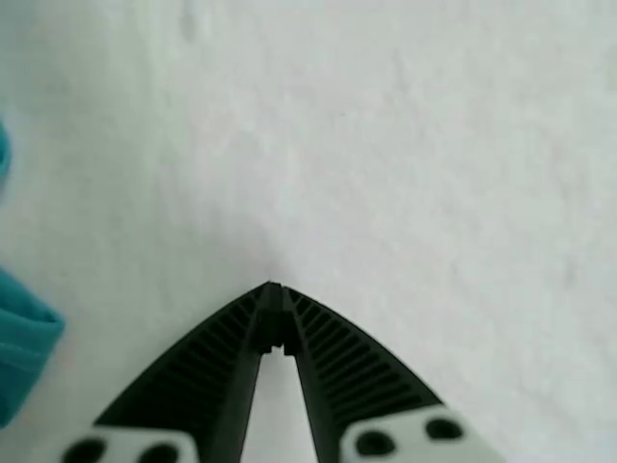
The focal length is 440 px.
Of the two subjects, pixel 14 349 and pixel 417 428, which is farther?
pixel 14 349

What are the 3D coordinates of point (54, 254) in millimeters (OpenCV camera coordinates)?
(-79, 9, 143)

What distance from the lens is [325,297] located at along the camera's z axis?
0.138 m

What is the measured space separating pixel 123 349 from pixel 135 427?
0.236 feet

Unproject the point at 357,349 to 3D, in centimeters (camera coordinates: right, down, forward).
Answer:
(1.4, 2.8, 10.0)

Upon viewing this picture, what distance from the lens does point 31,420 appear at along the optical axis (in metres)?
0.149

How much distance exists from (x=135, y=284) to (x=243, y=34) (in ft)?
0.279

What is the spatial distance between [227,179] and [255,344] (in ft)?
0.171

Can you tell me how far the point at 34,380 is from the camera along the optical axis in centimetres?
14.4

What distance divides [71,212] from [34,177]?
0.016 metres

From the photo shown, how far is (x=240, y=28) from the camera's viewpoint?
13.2cm

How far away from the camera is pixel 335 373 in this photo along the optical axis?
94 mm

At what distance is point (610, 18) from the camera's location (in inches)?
4.94

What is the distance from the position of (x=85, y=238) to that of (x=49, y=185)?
0.020 m

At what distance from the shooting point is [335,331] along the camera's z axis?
4.20 inches

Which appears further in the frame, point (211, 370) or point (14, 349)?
point (14, 349)

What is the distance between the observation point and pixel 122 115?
5.38 inches

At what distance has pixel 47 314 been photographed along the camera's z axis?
0.144m

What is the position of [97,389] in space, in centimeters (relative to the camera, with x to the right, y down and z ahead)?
(-6.7, 5.4, 14.7)

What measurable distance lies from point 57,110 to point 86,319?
6.8 centimetres

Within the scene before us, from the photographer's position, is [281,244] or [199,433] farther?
[281,244]
